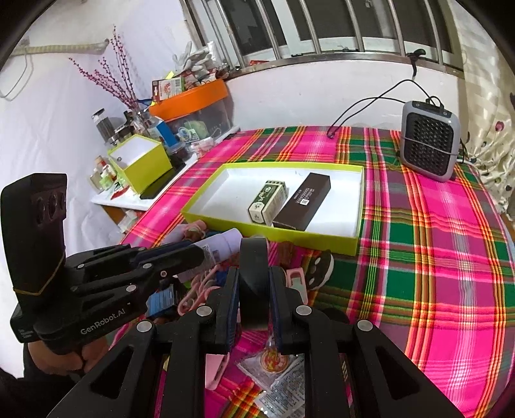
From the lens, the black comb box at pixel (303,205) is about 26 centimeters away.
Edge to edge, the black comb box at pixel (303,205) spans 4 centimeters.
